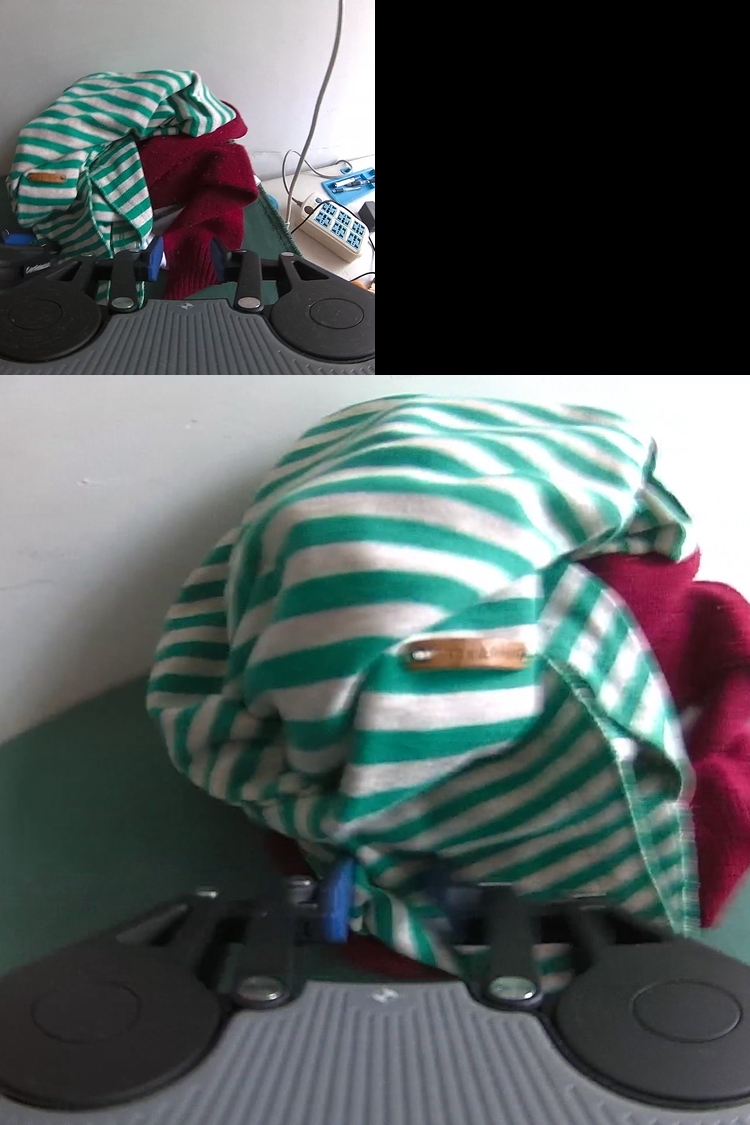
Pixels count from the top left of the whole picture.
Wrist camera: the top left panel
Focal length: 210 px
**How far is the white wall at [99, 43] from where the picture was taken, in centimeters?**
27 centimeters

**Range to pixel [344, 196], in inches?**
17 inches

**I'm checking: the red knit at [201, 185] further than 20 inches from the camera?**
no

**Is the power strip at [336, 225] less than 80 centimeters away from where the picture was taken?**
yes

